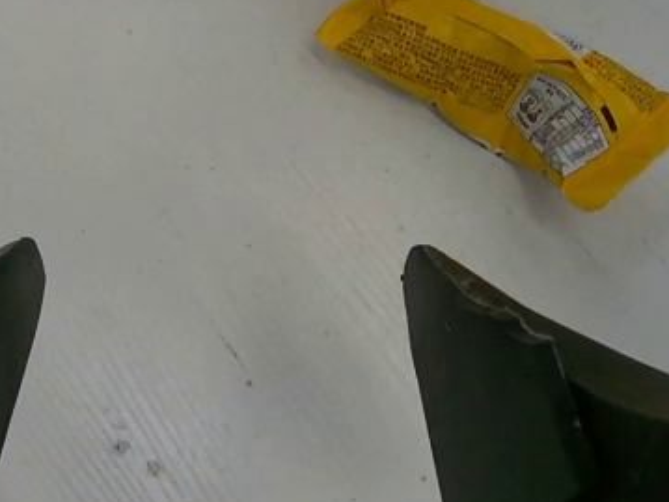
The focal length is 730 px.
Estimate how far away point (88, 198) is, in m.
0.30
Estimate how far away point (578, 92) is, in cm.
25.7
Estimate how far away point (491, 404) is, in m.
0.10
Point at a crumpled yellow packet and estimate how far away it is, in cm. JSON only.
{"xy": [494, 77], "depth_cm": 27.3}
